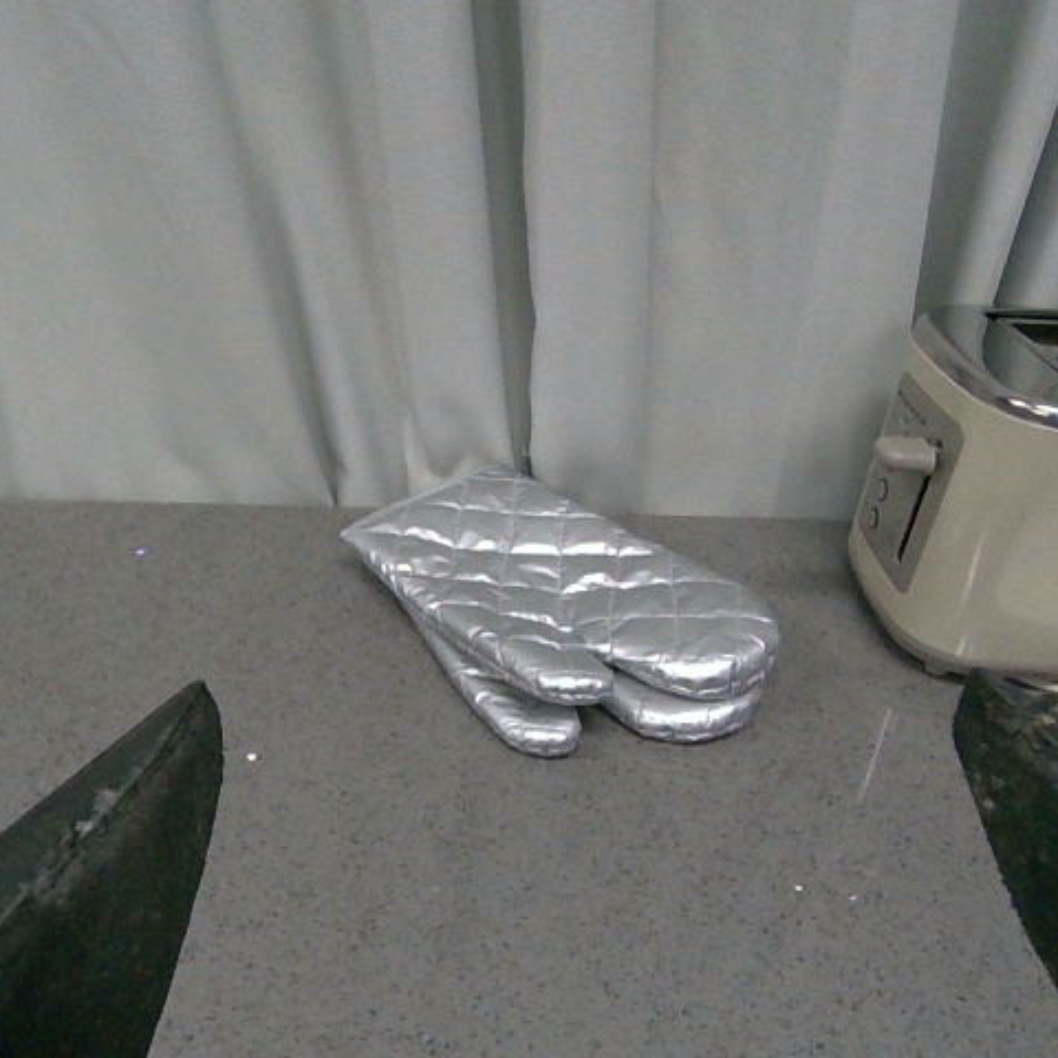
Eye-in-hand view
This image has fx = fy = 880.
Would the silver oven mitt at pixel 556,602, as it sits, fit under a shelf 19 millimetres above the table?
No
